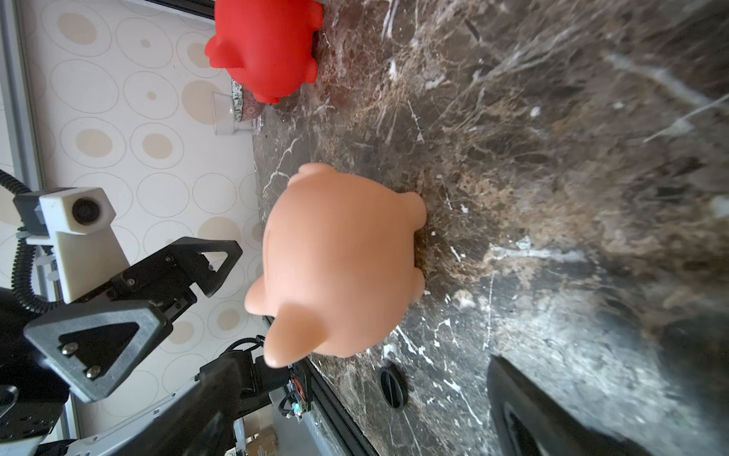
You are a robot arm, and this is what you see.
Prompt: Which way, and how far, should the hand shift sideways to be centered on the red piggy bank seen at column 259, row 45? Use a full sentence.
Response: Relative to the jaws, the side-to-side position of the red piggy bank seen at column 259, row 45 is 10.9cm left.

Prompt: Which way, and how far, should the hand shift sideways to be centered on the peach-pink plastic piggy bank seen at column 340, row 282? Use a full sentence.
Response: Relative to the jaws, the side-to-side position of the peach-pink plastic piggy bank seen at column 340, row 282 is 1.3cm left.

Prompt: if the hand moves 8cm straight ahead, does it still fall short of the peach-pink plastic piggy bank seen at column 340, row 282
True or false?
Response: false

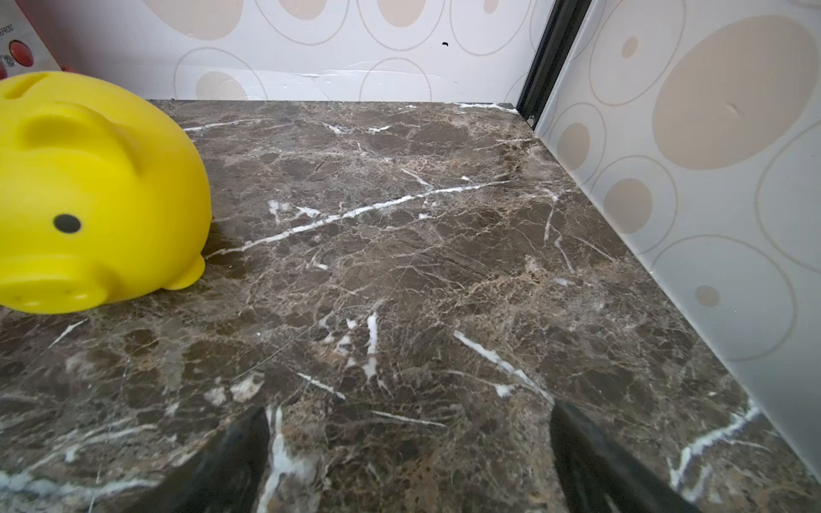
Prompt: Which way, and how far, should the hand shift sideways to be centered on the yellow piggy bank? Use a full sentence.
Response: Relative to the jaws, the side-to-side position of the yellow piggy bank is 13.1cm left.

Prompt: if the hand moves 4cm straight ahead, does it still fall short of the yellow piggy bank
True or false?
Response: true

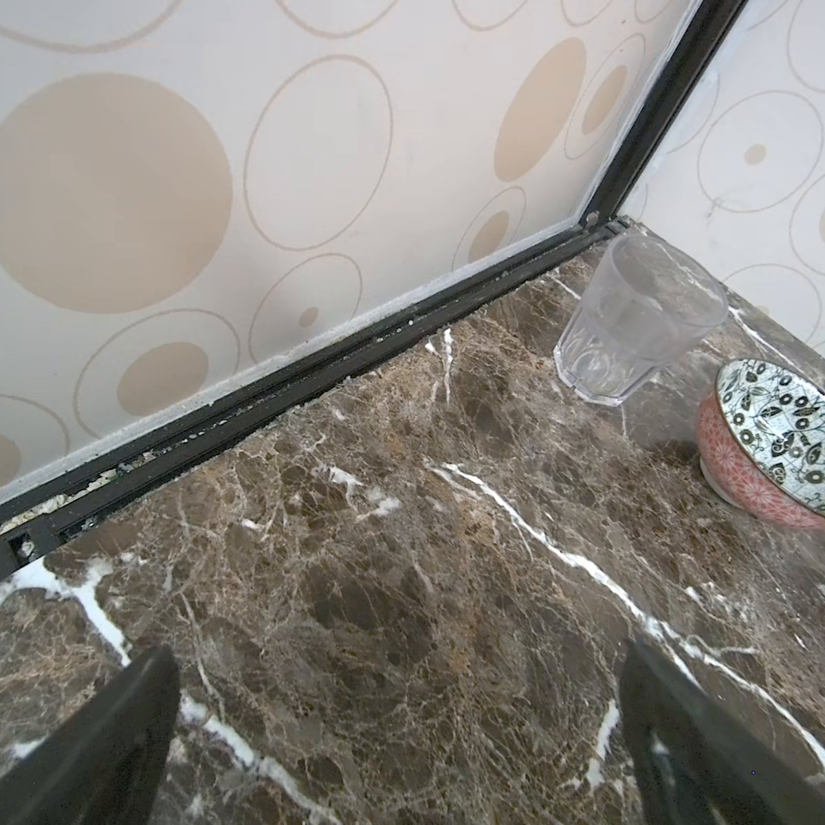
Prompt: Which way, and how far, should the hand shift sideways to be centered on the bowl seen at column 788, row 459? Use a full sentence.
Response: Relative to the jaws, the side-to-side position of the bowl is 28.8cm right.

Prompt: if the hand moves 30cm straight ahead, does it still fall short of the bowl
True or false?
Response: false

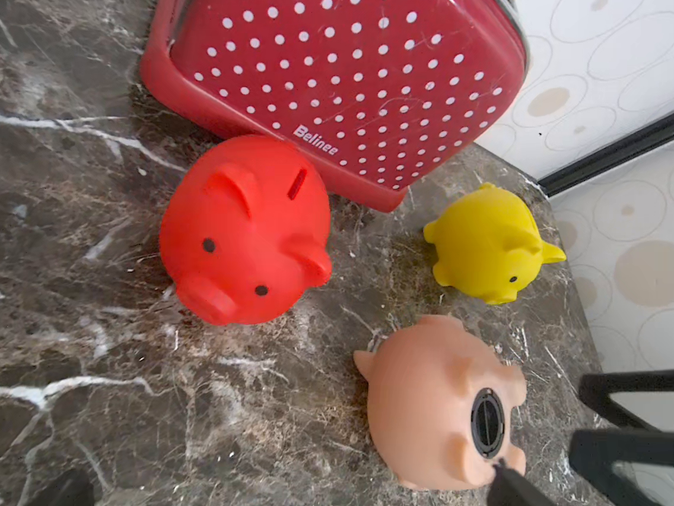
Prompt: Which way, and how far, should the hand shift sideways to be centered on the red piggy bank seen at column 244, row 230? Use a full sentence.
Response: Relative to the jaws, the side-to-side position of the red piggy bank seen at column 244, row 230 is 2.3cm left.

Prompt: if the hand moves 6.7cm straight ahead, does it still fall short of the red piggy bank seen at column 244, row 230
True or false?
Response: true

